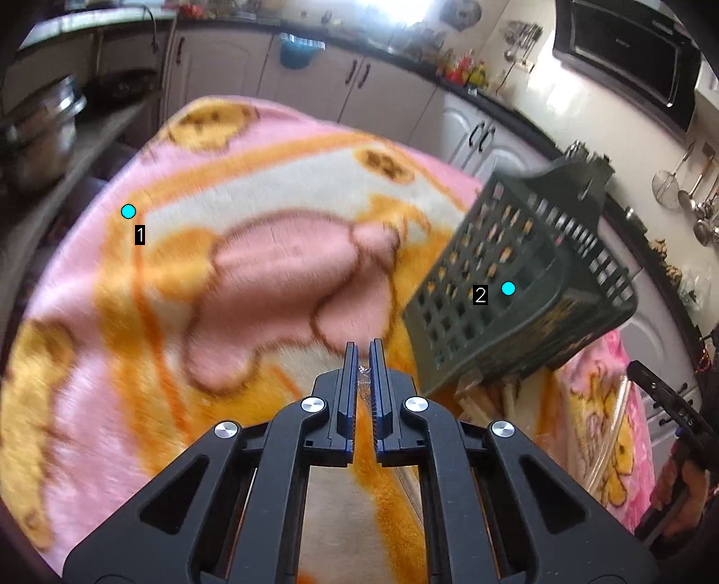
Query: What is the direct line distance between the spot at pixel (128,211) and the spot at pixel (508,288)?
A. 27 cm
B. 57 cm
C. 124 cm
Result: A
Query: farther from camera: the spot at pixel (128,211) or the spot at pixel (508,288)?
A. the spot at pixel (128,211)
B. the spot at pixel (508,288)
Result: A
